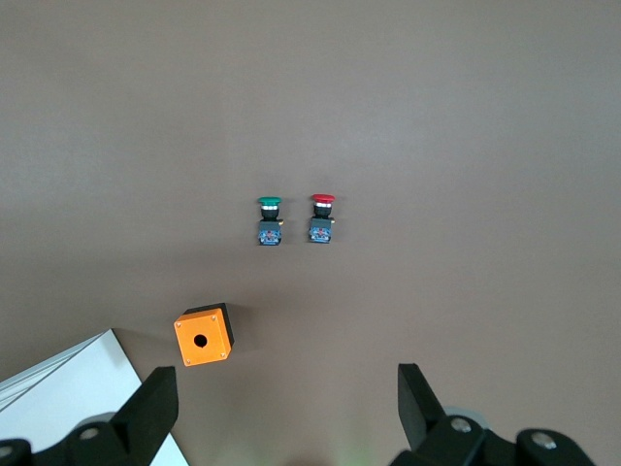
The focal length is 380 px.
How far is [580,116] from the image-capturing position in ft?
2.025

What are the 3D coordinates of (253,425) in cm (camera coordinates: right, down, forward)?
(-11.0, 35.9, 70.0)

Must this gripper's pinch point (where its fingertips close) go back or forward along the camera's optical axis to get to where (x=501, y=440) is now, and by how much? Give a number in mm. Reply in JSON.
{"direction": "back", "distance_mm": 58}

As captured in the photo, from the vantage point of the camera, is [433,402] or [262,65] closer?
[433,402]

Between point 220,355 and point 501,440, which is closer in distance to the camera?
point 501,440

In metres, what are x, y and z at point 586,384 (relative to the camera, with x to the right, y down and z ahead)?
(0.506, 0.278, 0.687)

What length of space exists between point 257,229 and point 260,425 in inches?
14.60

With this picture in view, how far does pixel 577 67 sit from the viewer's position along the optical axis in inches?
23.86

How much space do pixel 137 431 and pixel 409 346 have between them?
0.622m

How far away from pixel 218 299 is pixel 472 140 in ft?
1.680

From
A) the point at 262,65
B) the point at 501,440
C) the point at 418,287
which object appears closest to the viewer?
the point at 501,440

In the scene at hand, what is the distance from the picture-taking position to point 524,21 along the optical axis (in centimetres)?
59.6

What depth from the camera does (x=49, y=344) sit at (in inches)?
26.57

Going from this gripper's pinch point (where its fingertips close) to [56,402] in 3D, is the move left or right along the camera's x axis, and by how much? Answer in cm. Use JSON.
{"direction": "left", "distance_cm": 32.4}

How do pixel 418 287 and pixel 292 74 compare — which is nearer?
pixel 292 74

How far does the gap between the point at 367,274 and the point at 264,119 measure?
31.5 cm

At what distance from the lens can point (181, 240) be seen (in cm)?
64.9

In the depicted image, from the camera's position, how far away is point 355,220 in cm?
64.4

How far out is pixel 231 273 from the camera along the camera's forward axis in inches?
25.89

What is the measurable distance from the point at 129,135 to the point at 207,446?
0.583 m

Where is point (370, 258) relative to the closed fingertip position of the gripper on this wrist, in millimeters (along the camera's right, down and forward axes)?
(111, -18, 490)

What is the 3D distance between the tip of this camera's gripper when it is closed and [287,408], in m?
0.594

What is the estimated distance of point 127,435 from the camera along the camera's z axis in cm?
11.4

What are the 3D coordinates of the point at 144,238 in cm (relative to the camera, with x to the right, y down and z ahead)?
(-29.2, 0.7, 64.9)

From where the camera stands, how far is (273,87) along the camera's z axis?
61.2 cm

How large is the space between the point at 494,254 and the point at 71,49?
786 mm

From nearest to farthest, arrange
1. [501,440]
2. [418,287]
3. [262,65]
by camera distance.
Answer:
[501,440]
[262,65]
[418,287]
